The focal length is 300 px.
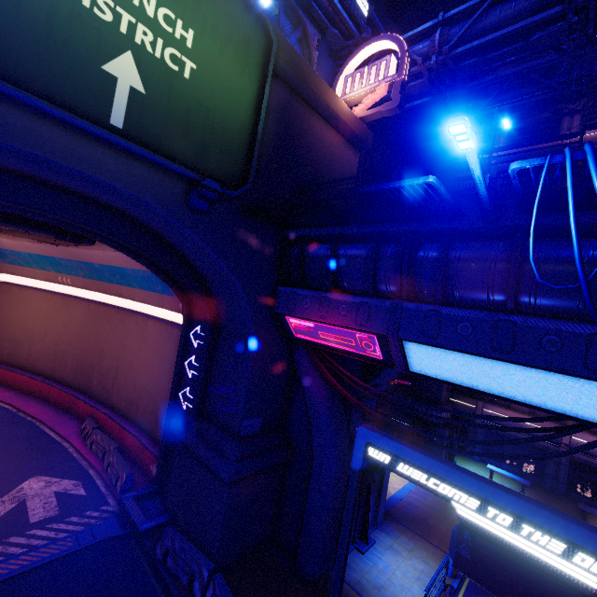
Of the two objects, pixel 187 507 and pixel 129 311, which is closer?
pixel 187 507

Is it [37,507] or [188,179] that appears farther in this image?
[37,507]

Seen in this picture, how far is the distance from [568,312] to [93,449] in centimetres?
2119

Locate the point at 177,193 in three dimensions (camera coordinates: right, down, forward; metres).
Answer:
(-3.42, -2.97, 8.46)

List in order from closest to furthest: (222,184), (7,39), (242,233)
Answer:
(7,39)
(222,184)
(242,233)

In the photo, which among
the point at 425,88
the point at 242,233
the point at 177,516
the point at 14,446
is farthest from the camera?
the point at 14,446

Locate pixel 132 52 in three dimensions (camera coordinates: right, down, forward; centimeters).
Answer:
(-374, -555, 675)

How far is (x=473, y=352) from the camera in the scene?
684 cm

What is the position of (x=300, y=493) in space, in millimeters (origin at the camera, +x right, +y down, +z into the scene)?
(92, 7728, 11805)

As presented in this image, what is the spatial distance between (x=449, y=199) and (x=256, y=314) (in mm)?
7236

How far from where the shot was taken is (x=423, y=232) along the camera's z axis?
8141 mm

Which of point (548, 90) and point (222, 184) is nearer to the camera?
point (222, 184)

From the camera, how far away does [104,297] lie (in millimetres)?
21172

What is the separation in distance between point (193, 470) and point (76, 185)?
35.3ft

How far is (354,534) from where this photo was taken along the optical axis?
1273 centimetres

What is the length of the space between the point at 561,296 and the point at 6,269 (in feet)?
109

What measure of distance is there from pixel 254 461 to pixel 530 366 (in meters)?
9.10

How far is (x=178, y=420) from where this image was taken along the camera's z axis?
1295cm

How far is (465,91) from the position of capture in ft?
47.9

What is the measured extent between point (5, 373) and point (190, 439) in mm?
21277

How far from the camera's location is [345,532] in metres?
6.92

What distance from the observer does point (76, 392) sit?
2070cm

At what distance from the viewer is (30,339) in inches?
911
